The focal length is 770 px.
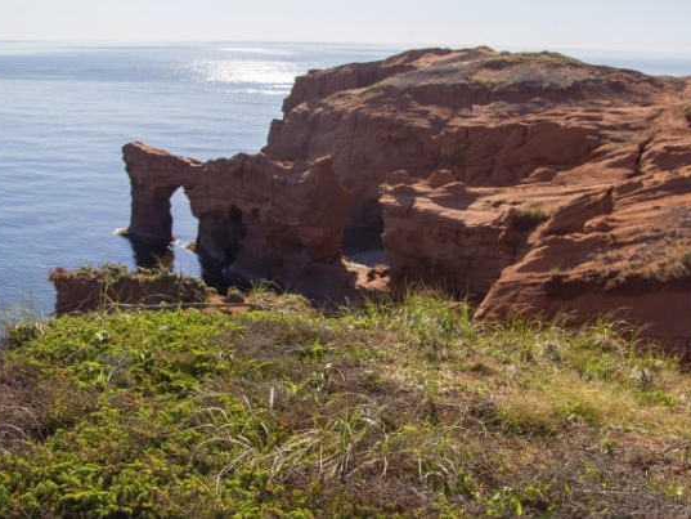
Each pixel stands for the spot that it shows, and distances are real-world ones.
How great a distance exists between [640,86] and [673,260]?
89.5 feet

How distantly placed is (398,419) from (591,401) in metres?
1.44

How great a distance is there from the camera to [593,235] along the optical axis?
42.0 ft

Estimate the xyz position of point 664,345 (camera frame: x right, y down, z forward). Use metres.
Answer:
(3.84, 1.04, 9.14)

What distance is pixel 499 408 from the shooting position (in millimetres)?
4753

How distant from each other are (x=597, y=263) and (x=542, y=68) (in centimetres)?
2904

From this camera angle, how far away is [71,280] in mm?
16400

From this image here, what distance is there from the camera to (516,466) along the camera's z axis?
4.05 metres

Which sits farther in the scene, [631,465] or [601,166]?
[601,166]

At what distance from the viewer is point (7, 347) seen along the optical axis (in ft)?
19.5

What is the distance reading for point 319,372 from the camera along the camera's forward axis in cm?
518

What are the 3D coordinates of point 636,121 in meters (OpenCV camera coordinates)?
(10.18, -4.82, 26.65)

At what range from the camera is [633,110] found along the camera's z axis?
28763 mm

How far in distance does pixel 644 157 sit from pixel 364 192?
18031mm

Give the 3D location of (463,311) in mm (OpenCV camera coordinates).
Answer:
(1235, 536, 8013)

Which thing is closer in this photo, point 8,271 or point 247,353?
point 247,353

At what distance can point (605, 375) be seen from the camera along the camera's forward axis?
638 cm

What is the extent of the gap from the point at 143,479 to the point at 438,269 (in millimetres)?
16976

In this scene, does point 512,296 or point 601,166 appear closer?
point 512,296

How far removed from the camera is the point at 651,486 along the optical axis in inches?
152

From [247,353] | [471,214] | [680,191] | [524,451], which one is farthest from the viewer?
[471,214]

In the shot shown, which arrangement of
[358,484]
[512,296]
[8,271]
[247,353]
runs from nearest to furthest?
1. [358,484]
2. [247,353]
3. [512,296]
4. [8,271]

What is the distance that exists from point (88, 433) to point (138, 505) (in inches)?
31.3
